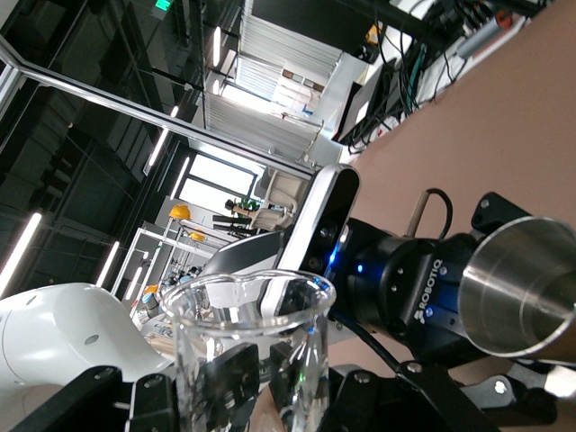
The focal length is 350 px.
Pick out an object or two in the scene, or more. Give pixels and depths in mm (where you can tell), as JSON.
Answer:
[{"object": "beaker", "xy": [248, 341]}, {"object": "steel cup", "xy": [522, 283], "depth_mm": 160}]

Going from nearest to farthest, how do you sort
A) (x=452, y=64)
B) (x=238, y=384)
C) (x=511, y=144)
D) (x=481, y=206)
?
(x=238, y=384) < (x=481, y=206) < (x=511, y=144) < (x=452, y=64)

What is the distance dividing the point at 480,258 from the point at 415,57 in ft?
2.661

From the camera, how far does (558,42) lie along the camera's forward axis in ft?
1.392

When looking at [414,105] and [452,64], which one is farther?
[414,105]

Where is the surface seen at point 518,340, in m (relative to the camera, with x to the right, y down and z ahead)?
(0.103, 0.055, 0.155)

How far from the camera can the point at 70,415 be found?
0.082m

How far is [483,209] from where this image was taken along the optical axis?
8.37 inches

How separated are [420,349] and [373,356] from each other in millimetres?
401

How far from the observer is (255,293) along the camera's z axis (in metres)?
0.136

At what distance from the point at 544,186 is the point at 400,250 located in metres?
0.270

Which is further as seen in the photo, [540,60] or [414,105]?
[414,105]

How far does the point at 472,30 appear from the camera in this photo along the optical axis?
0.608m

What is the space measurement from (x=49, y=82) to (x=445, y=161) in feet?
4.293

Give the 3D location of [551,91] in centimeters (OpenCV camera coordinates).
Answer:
(30.7, -14.9, 40.6)

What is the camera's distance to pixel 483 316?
0.167 meters

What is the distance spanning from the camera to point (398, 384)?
107 millimetres

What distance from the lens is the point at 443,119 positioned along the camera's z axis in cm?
64.0
